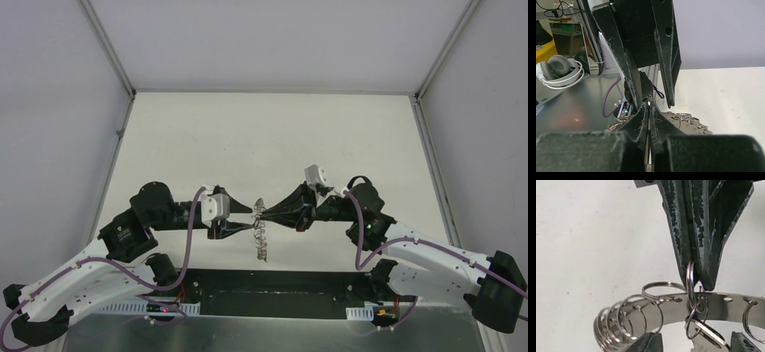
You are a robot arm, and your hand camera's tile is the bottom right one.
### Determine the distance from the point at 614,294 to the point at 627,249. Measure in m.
Approximately 0.078 metres.

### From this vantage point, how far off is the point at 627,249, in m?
Approximately 0.532 metres.

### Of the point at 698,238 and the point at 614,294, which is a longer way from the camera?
The point at 614,294.

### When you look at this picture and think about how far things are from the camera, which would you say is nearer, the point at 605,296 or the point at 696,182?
The point at 696,182.

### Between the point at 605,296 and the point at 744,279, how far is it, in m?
Approximately 0.197 metres.

